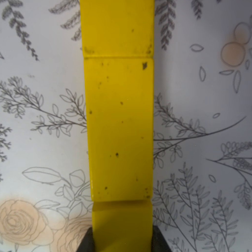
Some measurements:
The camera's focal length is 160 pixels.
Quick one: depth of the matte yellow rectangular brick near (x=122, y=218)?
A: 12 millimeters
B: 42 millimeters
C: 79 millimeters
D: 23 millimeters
C: 79 millimeters

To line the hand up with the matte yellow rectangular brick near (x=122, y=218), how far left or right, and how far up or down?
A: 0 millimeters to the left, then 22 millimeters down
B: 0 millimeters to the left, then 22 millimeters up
B: 0 millimeters to the left, then 22 millimeters up

